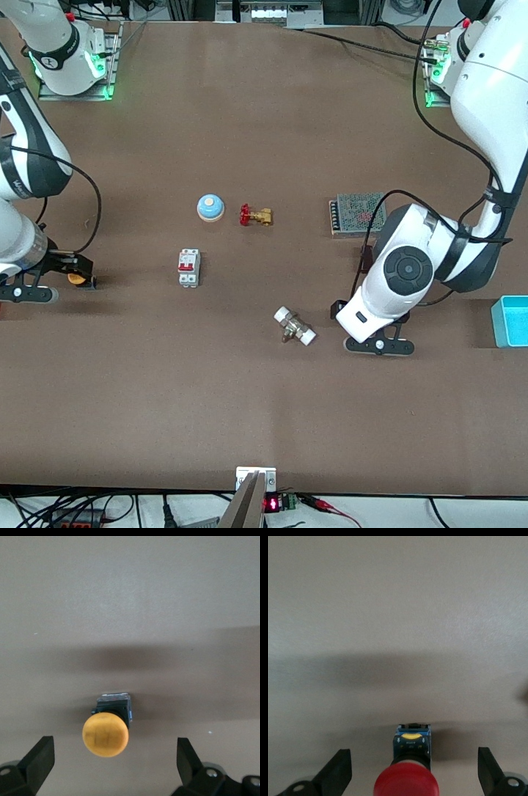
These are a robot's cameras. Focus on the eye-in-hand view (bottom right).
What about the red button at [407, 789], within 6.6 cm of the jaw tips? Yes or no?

yes

